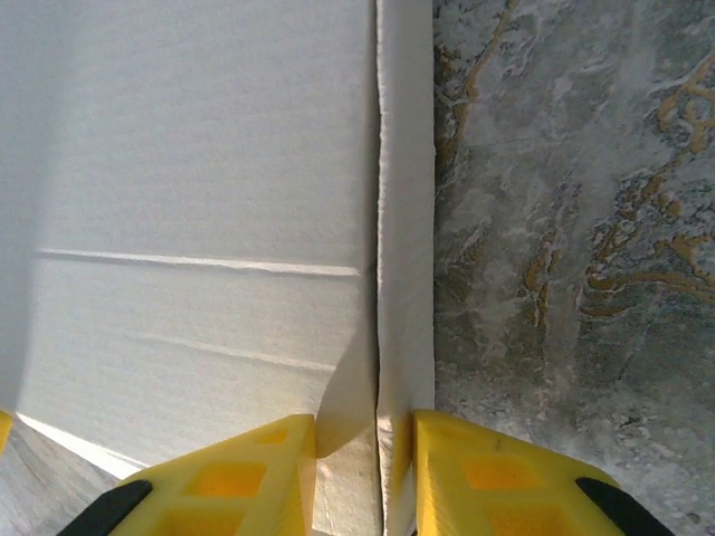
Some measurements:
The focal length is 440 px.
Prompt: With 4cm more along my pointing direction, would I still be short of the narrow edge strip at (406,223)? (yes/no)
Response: No.

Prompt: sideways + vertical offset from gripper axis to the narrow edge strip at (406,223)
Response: 1.0cm to the right and 3.9cm up.

